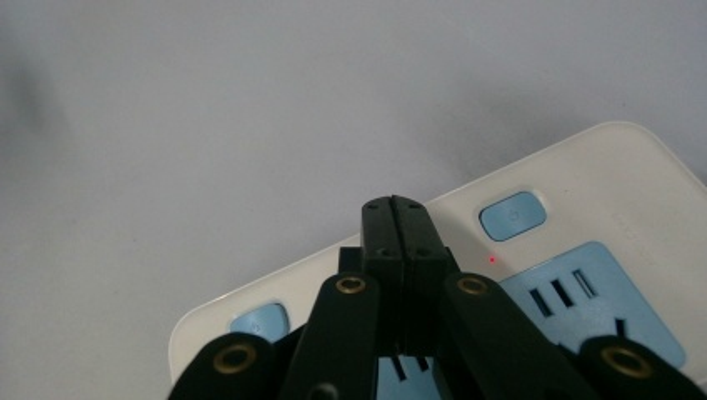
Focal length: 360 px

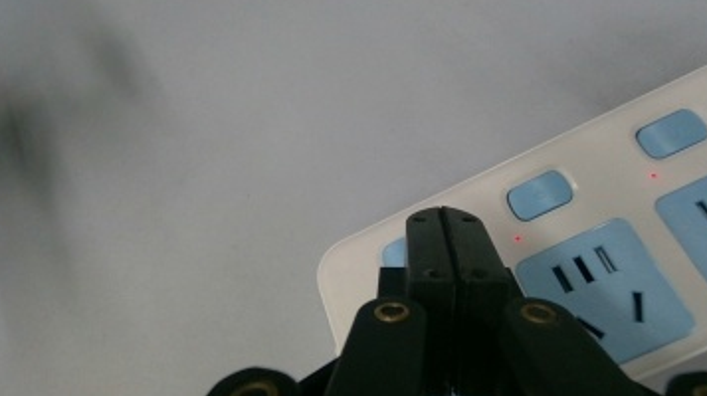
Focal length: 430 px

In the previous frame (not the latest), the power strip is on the right.
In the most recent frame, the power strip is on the right.
